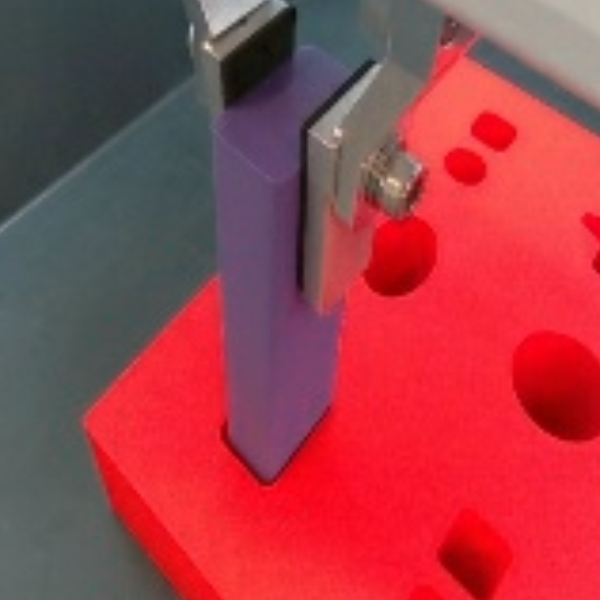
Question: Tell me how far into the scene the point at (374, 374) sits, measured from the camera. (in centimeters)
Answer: Approx. 21.0 cm

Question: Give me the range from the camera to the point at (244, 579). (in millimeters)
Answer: Approx. 171 mm

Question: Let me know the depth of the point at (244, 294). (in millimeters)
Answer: Approx. 147 mm

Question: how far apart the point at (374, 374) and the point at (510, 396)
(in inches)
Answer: Approx. 1.9 in

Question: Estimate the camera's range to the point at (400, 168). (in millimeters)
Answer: Approx. 114 mm

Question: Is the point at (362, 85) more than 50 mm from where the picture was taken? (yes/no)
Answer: Yes

